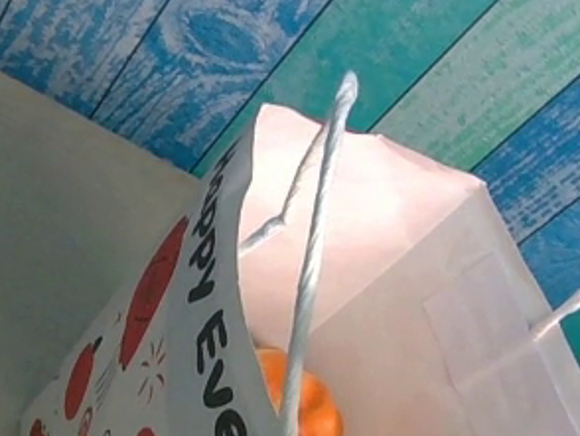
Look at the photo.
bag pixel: (411, 407)
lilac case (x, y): not in view
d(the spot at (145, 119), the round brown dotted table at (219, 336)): no round brown dotted table in view
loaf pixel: not in frame
